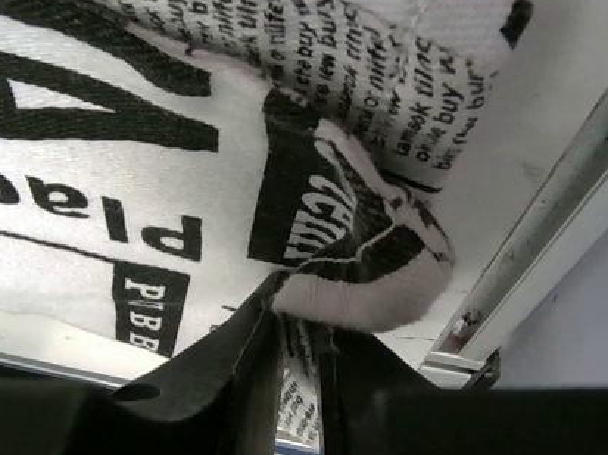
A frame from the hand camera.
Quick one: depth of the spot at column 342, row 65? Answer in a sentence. That's 80 mm.
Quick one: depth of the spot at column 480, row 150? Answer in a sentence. That's 98 mm.
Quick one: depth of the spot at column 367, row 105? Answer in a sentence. That's 85 mm.
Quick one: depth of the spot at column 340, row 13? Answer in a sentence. That's 74 mm.
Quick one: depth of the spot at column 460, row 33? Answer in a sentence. That's 72 mm.
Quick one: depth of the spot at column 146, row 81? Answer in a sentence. That's 86 mm.
